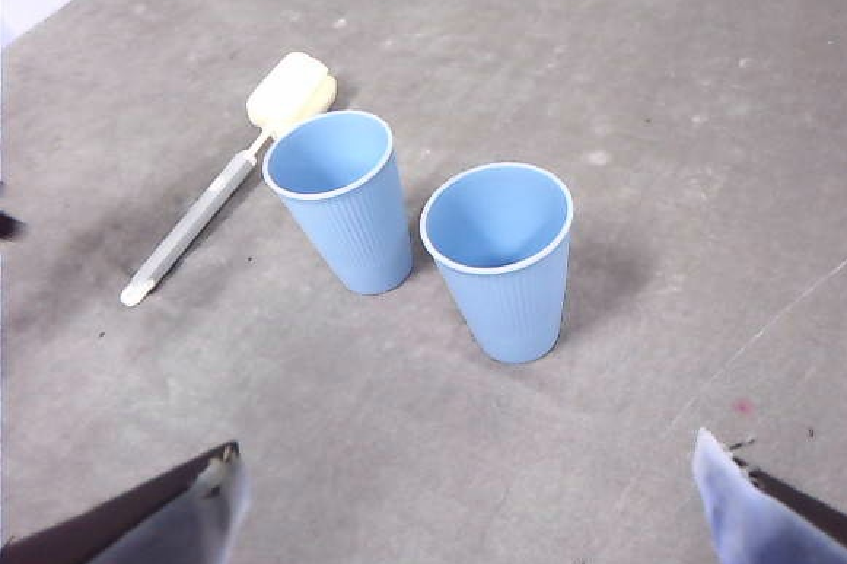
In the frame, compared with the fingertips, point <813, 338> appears higher.
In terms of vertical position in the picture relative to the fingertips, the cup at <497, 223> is further up.
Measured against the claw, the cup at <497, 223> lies right.
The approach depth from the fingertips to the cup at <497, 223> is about 27.8 centimetres.
